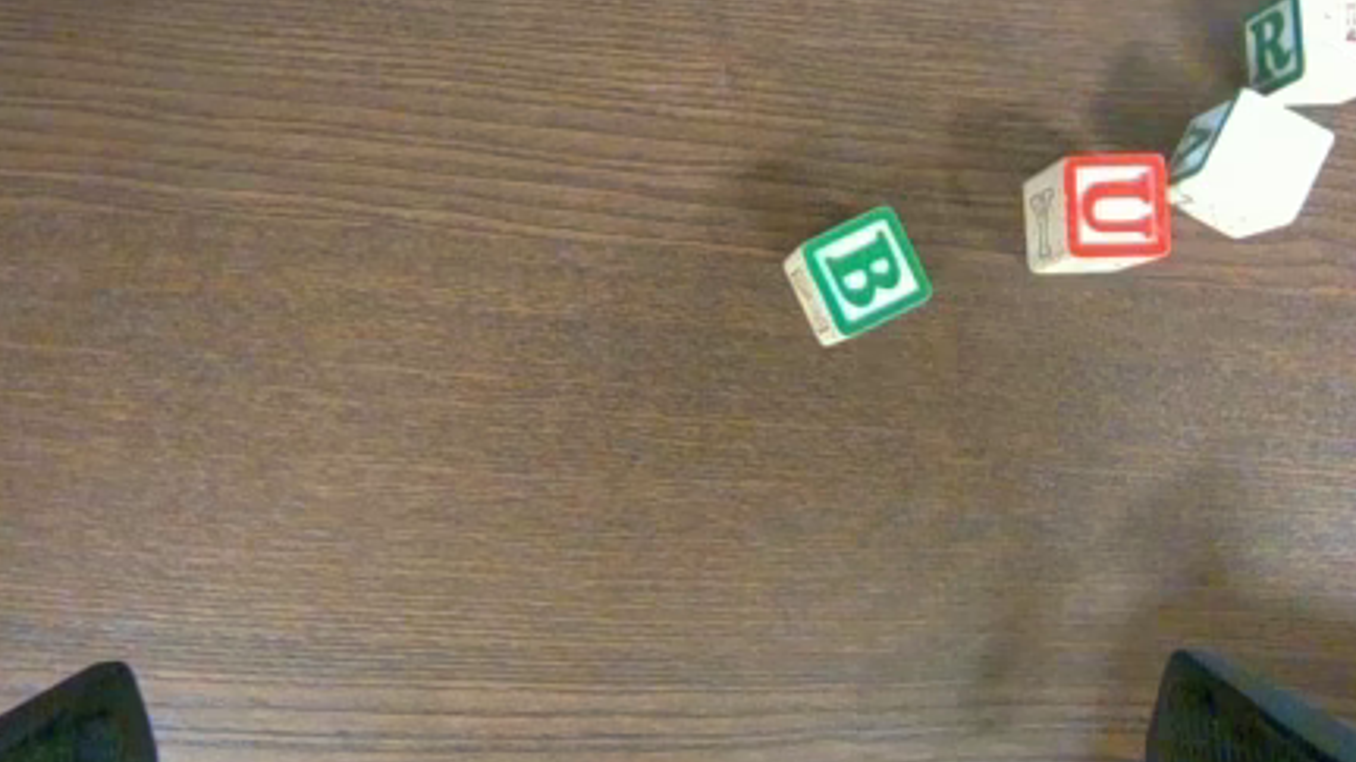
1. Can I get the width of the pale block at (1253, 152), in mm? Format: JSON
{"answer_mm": 39}
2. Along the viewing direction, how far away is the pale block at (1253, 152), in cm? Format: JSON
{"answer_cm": 29.6}
